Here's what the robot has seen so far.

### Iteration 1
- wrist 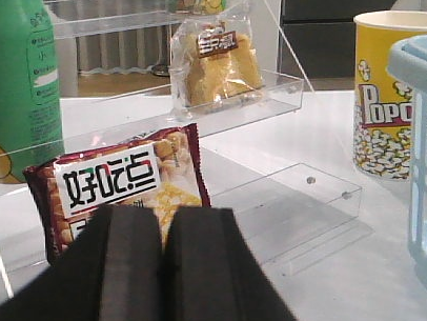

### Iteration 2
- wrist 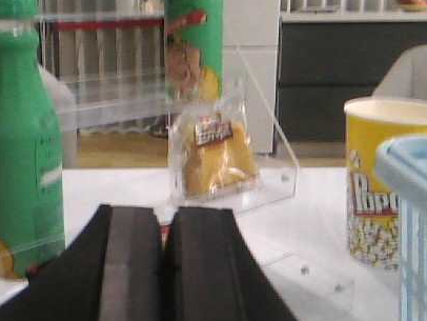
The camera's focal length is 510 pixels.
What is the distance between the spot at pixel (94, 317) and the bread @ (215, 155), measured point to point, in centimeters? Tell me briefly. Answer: 44.9 cm or so.
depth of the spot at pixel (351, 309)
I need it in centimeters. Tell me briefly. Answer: 55.0 cm.
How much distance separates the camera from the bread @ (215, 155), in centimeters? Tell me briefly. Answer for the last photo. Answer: Depth: 52.5 cm.
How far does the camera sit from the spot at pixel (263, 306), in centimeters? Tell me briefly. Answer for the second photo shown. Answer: 8.4 cm, roughly.
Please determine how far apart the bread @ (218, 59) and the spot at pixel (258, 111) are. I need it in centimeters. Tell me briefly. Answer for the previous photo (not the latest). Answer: Straight line: 6.6 cm.
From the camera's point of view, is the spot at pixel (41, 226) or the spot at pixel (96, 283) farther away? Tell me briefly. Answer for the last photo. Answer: The spot at pixel (41, 226) is the more distant one.
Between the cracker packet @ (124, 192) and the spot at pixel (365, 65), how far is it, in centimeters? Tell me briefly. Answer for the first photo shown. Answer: Looks like 34.2 cm.
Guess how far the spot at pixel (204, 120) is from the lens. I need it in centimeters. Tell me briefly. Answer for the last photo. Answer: The spot at pixel (204, 120) sits about 52.1 cm away.
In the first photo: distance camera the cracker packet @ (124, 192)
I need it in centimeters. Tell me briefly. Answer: That's 36.9 cm.
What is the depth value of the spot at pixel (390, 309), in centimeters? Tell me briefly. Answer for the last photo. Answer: The spot at pixel (390, 309) sits about 55.3 cm away.
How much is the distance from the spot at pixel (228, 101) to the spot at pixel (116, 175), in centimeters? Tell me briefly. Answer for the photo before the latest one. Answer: They're about 17.2 cm apart.
